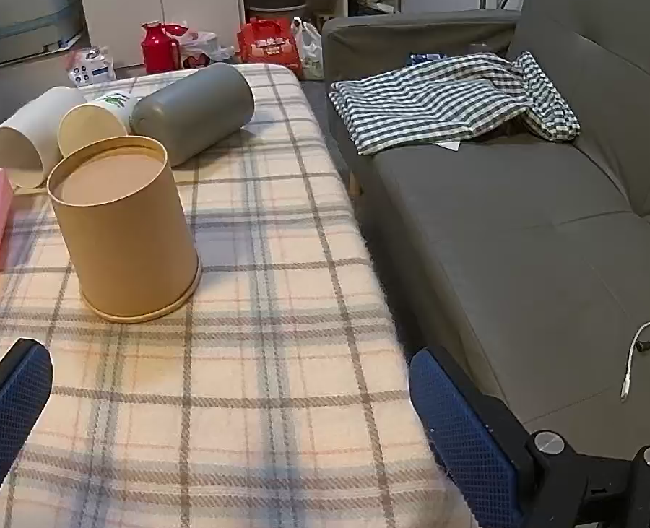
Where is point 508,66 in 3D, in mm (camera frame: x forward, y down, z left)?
(927, -447, -461)

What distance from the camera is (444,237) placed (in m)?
0.636

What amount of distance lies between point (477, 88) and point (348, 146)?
31.4cm

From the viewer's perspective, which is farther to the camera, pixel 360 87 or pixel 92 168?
pixel 360 87

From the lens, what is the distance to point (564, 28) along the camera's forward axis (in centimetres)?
81.5

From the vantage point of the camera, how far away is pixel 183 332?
25.3 cm

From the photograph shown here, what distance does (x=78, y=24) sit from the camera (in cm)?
158.1

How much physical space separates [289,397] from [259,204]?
16.9 centimetres

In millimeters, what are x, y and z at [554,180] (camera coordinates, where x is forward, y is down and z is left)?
(743, -140, -435)

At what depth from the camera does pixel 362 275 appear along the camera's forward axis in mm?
292

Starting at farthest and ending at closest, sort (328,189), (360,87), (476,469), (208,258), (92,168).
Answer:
(360,87), (328,189), (208,258), (92,168), (476,469)

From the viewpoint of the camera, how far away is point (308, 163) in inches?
15.20

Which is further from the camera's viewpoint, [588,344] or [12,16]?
[12,16]

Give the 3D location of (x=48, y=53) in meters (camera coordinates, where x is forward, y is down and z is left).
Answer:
(1.474, -0.895, 1.151)

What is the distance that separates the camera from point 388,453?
206 millimetres

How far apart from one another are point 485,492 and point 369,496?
131 mm

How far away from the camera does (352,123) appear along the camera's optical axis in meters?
0.851

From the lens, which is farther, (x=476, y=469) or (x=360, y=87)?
(x=360, y=87)

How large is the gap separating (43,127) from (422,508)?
0.408 m

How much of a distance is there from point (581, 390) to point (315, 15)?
6.556ft

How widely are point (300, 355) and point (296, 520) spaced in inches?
3.73

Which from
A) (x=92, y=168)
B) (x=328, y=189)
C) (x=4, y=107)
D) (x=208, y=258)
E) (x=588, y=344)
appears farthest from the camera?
(x=4, y=107)

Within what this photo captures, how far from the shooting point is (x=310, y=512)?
0.183m
